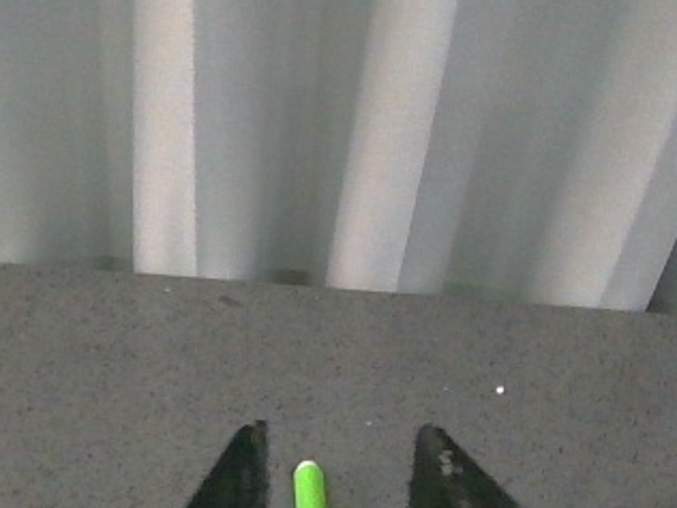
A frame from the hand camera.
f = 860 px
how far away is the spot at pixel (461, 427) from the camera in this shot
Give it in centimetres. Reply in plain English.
Maybe 53.3 centimeters.
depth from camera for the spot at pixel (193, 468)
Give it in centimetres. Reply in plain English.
47.1 centimeters, roughly.
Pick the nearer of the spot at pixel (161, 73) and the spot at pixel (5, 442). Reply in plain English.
The spot at pixel (5, 442), it seems.
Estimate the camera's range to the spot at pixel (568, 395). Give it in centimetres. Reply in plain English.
The depth is 57.7 centimeters.
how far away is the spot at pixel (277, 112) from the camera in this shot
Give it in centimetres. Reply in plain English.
Roughly 58.7 centimeters from the viewpoint.
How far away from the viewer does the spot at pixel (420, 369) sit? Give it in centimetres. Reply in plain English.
Maybe 57.8 centimeters.
